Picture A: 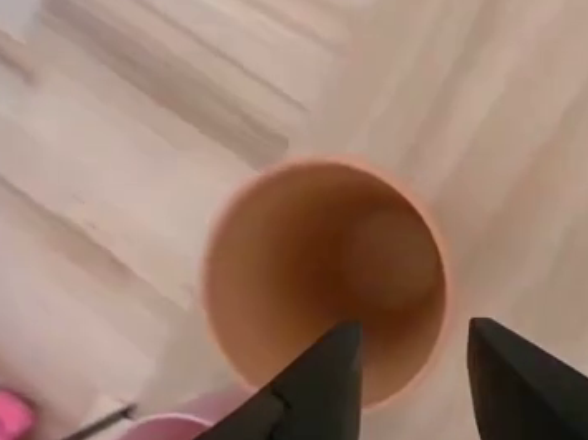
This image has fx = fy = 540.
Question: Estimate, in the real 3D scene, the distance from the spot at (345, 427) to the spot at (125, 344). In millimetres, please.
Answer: 348

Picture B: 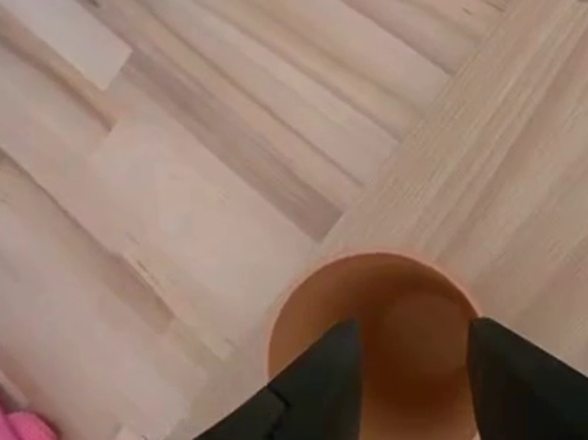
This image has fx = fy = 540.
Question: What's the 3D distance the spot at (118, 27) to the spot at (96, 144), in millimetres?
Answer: 96

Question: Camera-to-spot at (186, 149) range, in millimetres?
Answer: 419

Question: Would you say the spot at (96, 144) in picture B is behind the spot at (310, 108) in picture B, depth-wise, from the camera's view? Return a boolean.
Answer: true

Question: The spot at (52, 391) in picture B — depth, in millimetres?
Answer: 439

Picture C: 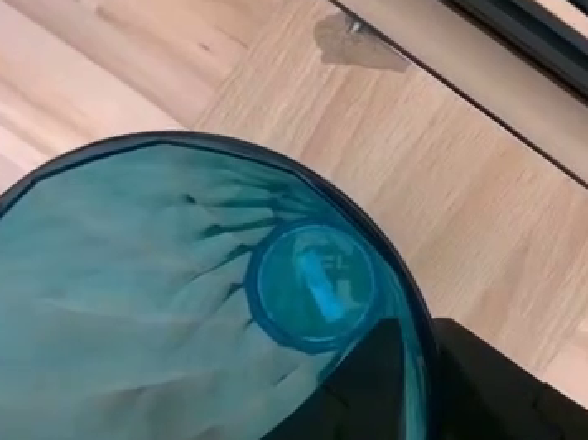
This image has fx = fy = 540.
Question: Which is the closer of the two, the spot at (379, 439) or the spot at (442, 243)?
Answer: spot at (379, 439)

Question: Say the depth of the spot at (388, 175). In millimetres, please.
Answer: 240

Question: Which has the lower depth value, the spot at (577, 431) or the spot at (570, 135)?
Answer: spot at (577, 431)

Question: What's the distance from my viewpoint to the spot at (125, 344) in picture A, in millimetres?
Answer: 395

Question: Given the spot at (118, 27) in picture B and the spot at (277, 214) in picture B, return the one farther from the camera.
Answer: spot at (118, 27) in picture B

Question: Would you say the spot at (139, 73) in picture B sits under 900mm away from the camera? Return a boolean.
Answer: true

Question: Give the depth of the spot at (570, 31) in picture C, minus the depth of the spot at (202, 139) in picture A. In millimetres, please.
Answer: -125

